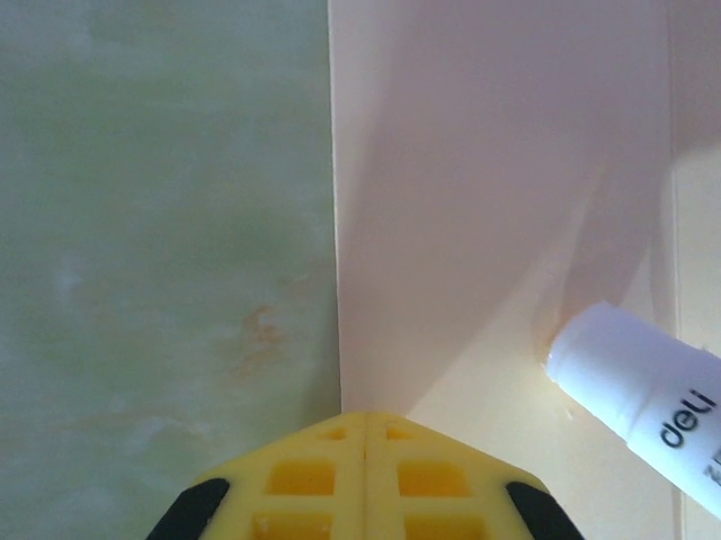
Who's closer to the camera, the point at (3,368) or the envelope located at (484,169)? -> The point at (3,368)
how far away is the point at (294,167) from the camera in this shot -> 90 millimeters
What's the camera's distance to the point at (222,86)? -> 84 millimeters
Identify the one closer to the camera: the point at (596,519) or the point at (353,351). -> The point at (353,351)
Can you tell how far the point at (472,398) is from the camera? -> 102 millimeters
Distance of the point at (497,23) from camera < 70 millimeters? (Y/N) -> N
